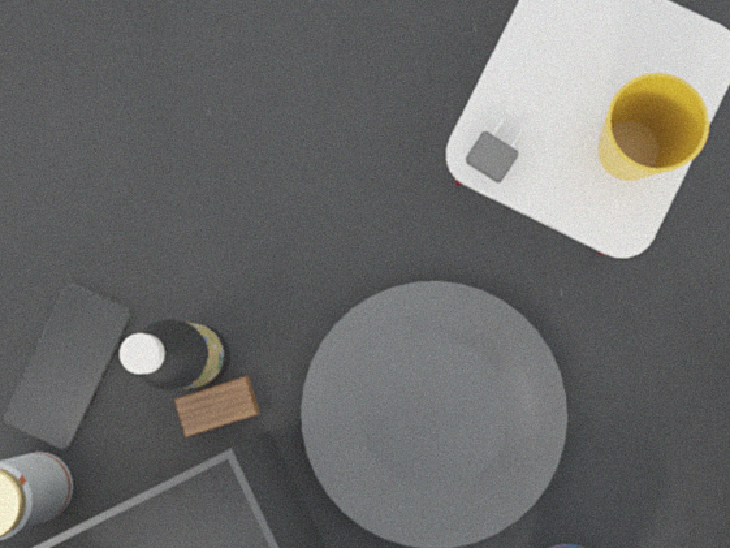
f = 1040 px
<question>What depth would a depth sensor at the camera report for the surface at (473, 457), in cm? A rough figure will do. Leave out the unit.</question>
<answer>100</answer>
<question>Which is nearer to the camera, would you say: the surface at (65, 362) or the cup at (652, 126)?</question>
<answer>cup at (652, 126)</answer>
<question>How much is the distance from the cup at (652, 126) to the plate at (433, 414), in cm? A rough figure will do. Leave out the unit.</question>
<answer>34</answer>
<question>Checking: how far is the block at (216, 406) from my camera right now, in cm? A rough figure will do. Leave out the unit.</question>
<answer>100</answer>
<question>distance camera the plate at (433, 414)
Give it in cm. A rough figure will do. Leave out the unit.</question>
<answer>101</answer>
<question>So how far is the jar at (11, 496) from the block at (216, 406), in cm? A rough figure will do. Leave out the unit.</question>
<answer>20</answer>
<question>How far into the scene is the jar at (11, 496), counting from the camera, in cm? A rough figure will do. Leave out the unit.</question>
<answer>88</answer>
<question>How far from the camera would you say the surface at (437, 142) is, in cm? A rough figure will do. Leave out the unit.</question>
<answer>103</answer>
